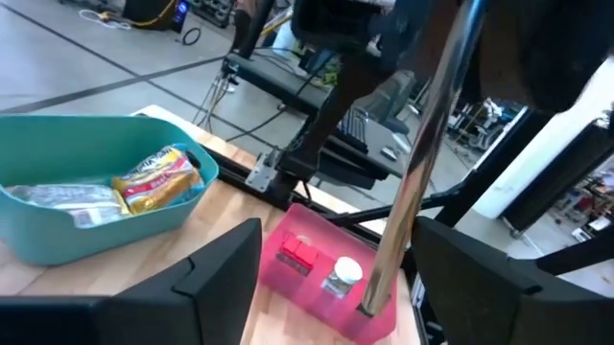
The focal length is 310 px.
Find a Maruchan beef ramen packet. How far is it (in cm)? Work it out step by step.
Position in the image: (163, 182)
Edge pixels: (127, 203), (191, 165)
Apparent size = sqrt((191 - 127)**2 + (203 - 165)**2) = 74 px
Actual size ~ 11.4 cm
Depth = focal length * actual size / apparent size = 310 * 11.4 / 74 = 47.8 cm
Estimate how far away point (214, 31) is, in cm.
539.9
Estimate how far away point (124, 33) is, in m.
3.612
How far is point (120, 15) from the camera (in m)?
3.819
